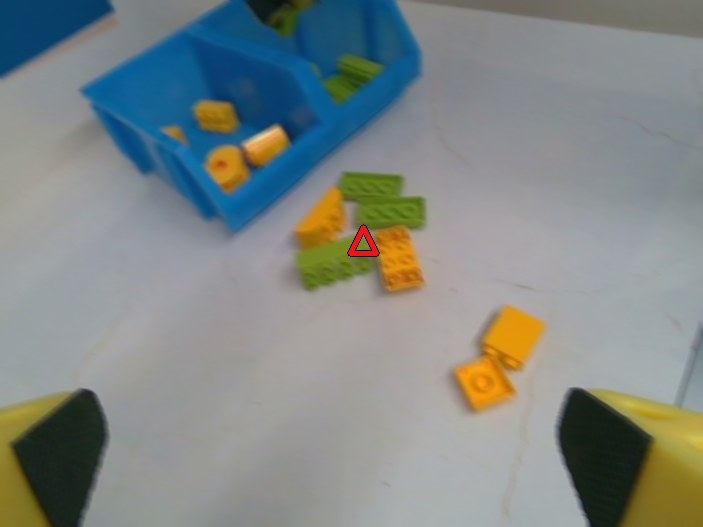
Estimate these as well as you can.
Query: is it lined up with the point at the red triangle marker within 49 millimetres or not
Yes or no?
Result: no
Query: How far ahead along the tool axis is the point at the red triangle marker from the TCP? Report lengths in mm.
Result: 299
